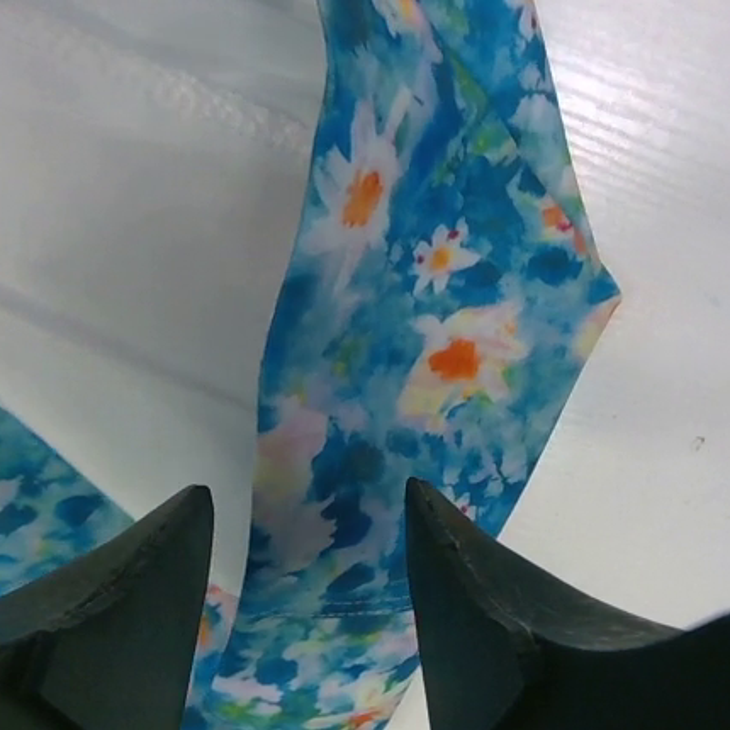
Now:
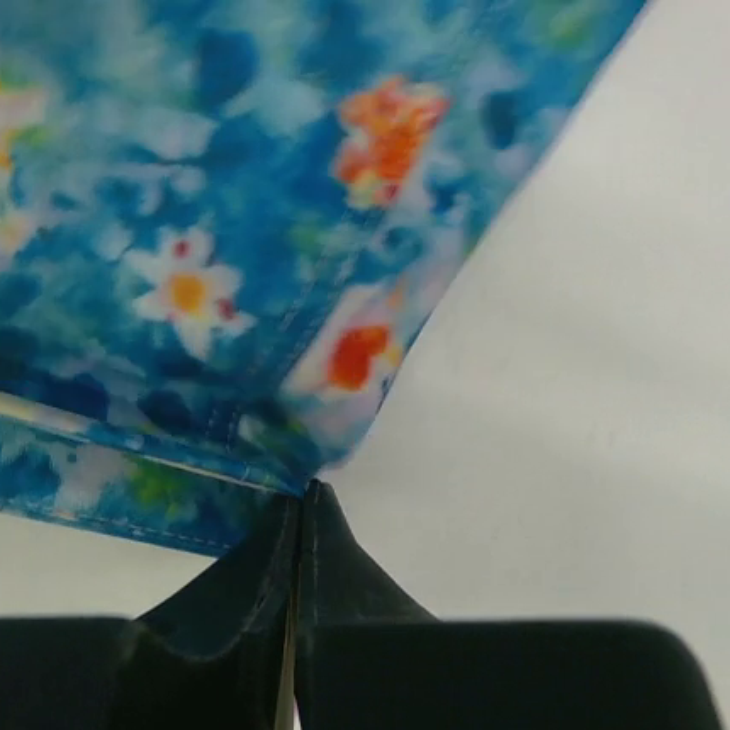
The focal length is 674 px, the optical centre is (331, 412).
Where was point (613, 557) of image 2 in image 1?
out of view
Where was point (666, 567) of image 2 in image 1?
out of view
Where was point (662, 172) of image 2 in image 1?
out of view
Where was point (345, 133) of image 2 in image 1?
out of view
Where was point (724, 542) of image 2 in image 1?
out of view
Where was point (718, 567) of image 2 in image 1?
out of view
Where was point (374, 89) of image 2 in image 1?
out of view
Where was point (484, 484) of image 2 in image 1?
out of view
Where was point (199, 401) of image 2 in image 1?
out of view
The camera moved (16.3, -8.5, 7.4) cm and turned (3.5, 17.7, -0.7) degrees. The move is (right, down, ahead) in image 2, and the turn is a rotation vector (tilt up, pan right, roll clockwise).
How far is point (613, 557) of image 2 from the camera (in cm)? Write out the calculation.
Same point in image 1: out of view, so can't triangulate
Estimated depth ~ 18.9 cm
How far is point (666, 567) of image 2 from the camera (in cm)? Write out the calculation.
Same point in image 1: out of view, so can't triangulate
Estimated depth ~ 19.7 cm
